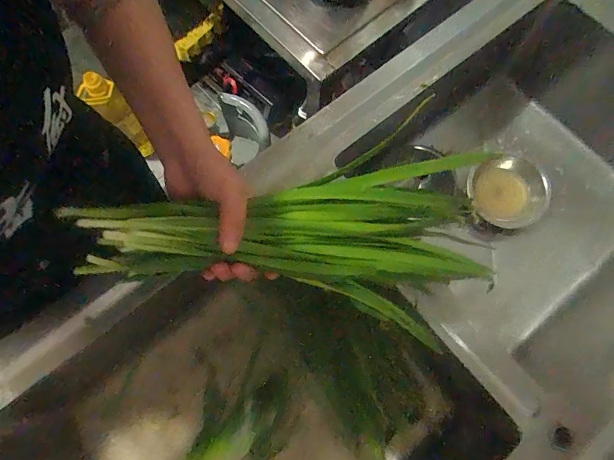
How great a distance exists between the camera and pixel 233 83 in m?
0.731

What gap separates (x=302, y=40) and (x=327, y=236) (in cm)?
38.4

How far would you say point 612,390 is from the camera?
1.503 ft

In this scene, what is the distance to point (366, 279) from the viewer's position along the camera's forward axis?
0.337m

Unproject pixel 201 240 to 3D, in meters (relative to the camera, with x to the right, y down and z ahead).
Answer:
(-0.084, 0.009, 0.308)

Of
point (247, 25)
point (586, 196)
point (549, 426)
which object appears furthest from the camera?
point (586, 196)

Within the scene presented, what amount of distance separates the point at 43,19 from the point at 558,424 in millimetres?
651

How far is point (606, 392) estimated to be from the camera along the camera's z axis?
1.513 ft

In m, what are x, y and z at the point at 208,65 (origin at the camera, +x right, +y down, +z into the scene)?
(-0.189, -0.316, 0.741)

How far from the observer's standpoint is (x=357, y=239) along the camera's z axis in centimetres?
33.3

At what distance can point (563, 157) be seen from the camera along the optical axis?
790 mm

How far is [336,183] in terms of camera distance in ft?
1.059

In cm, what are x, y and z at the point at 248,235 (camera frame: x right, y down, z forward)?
(-4.7, 0.4, 31.0)

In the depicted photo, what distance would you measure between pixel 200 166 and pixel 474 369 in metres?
0.391

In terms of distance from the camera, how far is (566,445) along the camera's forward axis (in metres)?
0.436

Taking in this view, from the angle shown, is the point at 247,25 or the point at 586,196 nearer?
the point at 247,25

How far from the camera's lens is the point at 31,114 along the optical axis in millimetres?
349

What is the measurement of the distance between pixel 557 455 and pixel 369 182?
15.41 inches

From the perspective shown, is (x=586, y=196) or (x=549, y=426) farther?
(x=586, y=196)

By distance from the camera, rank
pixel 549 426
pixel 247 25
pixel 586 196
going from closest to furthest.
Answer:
pixel 549 426, pixel 247 25, pixel 586 196

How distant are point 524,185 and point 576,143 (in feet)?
0.632

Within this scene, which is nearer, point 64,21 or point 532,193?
point 64,21

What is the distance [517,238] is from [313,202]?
0.542 metres
